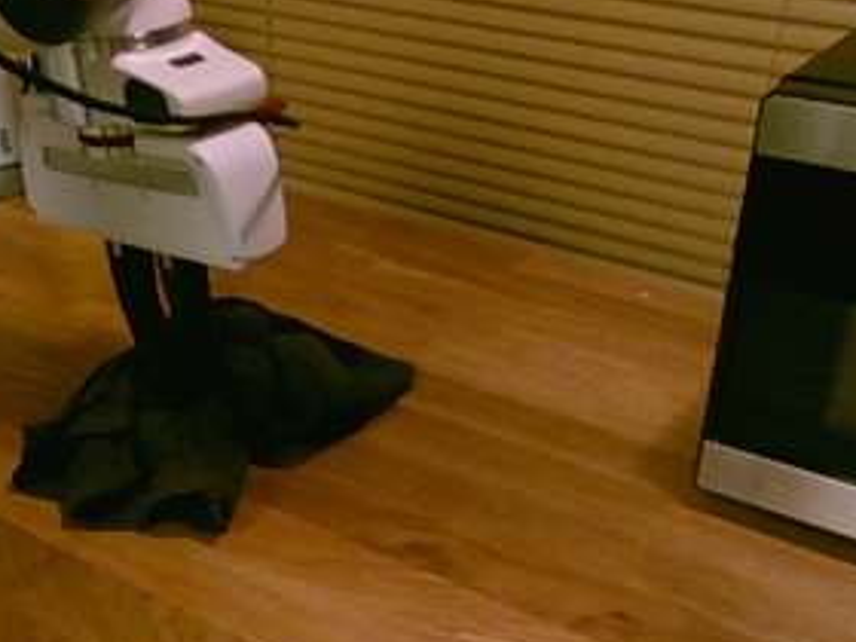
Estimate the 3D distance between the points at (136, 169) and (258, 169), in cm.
8.3
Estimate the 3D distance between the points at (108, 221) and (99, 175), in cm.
2.7
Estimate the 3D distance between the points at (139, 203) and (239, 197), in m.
0.08
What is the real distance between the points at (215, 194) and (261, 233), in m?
0.03
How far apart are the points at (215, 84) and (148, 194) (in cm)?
8.5
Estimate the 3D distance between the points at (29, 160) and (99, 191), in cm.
6.8
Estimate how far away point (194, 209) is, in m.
0.65
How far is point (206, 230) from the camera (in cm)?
65.2
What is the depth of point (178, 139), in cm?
62.3
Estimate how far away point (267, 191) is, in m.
0.64
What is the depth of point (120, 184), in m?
0.69
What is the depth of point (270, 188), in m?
0.64
